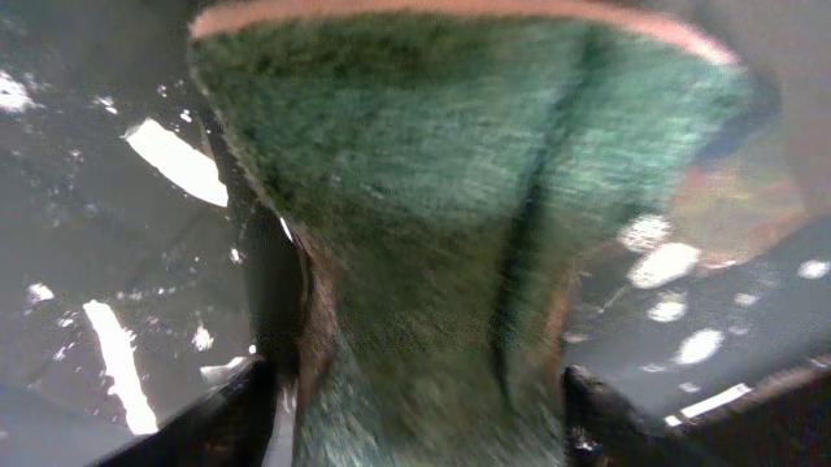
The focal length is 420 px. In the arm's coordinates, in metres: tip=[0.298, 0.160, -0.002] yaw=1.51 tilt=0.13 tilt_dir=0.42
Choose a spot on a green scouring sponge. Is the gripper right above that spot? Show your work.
Green scouring sponge: pixel (442, 195)
Where the gripper would land: (412, 384)
Error right in the picture ≈ 0.004 m
Error up in the picture ≈ 0.049 m
Picture right, in the arm's axes = (cos(yaw), sin(yaw)) = (cos(1.51), sin(1.51)) = (0.061, 0.998)
Picture up, in the arm's axes = (-sin(yaw), cos(yaw)) = (-0.998, 0.061)
Move = error right * picture right + error up * picture up = 0.004 * (0.061, 0.998) + 0.049 * (-0.998, 0.061) = (-0.049, 0.007) m
Target = tip + move = (0.298, 0.160) + (-0.049, 0.007) = (0.249, 0.167) m
Distance to move = sqrt((-0.049)^2 + 0.007^2) = 0.049 m
Lined up (within 0.02 m)? 0.049 >= 0.02, so no
